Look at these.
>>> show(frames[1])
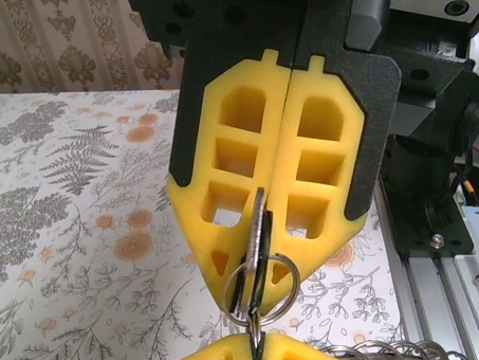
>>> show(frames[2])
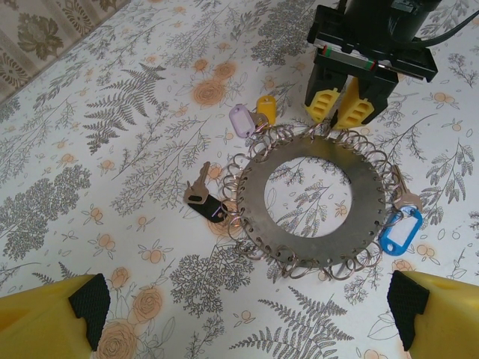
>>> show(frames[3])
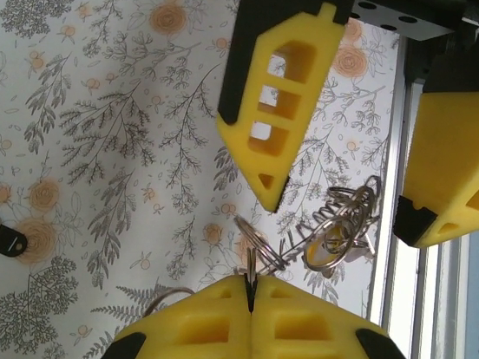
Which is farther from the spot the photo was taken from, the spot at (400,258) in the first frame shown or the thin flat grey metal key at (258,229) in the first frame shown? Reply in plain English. Looks like the spot at (400,258) in the first frame shown.
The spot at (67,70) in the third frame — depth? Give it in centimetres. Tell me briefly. Maybe 34.4 cm.
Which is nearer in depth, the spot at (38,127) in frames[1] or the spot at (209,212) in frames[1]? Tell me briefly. Going with the spot at (209,212) in frames[1].
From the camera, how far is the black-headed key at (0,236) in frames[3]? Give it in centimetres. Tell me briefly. Around 30.2 cm.
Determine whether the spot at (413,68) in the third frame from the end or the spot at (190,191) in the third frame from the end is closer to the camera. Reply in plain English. The spot at (190,191) in the third frame from the end, it seems.
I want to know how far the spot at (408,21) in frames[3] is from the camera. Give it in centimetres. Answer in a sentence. That's 11.7 cm.
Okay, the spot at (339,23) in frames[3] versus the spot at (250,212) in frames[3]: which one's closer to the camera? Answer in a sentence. The spot at (339,23) in frames[3] sits closer.
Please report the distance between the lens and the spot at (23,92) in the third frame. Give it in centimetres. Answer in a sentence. Its depth is about 33.7 cm.
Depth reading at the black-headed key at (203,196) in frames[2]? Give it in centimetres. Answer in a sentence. The depth is 30.0 cm.
